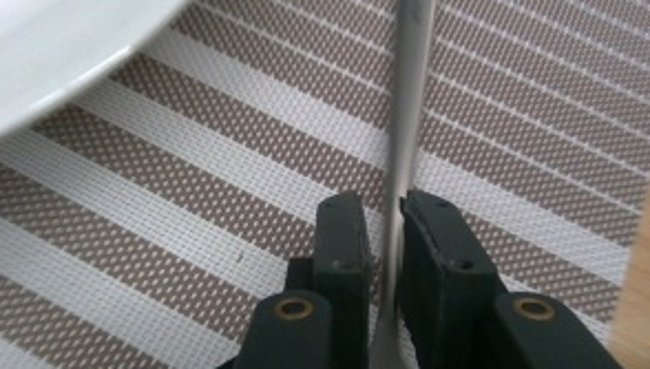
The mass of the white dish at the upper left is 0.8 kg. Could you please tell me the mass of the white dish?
The white dish has a mass of 0.8 kg.
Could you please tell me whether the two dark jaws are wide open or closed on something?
Closed on something
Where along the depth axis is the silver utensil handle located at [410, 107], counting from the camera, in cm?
13.7cm
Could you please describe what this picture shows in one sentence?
A dark gripper holds a silver utensil handle over a brown and white striped placemat, with the edge of a white dish at the upper left.
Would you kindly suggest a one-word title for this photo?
Grasp
